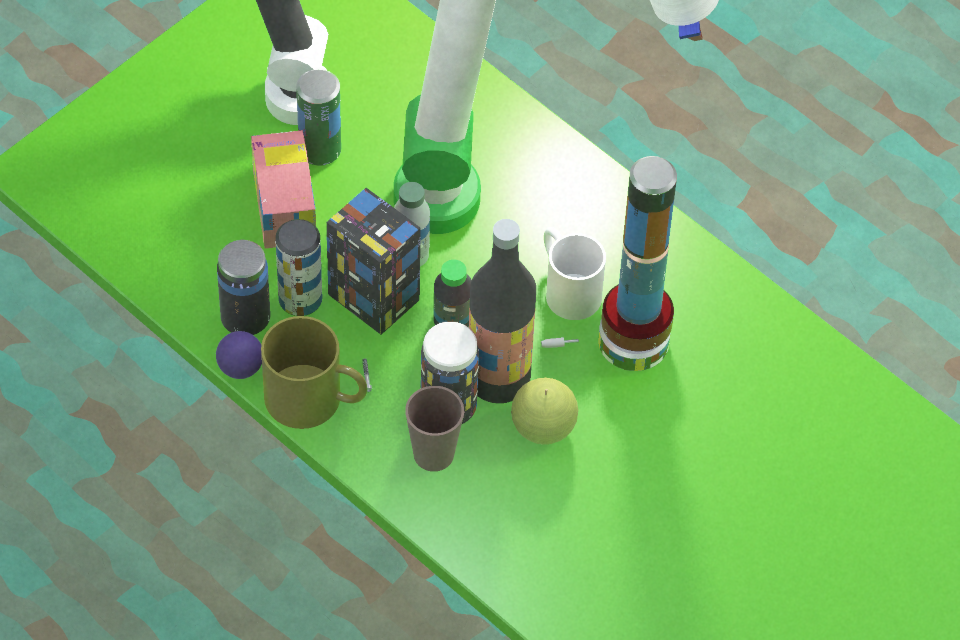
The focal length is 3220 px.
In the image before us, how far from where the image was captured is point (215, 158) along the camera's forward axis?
4.013 meters

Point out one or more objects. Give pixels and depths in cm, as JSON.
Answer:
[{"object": "ball", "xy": [239, 355], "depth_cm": 378.8}, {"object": "box", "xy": [373, 260], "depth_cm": 375.4}]

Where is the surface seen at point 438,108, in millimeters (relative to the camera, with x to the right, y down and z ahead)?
(-49, -248, 3784)

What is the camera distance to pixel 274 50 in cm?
396.7

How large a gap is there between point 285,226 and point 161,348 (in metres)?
0.980

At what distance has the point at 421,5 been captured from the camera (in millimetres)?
5106

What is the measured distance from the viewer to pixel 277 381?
3.723m

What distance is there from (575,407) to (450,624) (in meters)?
0.810

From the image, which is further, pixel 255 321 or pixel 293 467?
pixel 293 467

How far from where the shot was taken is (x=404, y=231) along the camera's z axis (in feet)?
12.369

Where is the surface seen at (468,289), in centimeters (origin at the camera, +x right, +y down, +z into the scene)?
(-1.4, -3.6, 381.8)

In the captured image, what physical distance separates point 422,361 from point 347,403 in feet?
0.466

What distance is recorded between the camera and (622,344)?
381.4 centimetres

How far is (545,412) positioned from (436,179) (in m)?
0.335

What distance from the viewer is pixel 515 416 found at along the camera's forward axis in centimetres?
375.5

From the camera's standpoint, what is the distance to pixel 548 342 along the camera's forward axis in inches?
151.87

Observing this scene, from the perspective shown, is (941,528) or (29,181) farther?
(29,181)
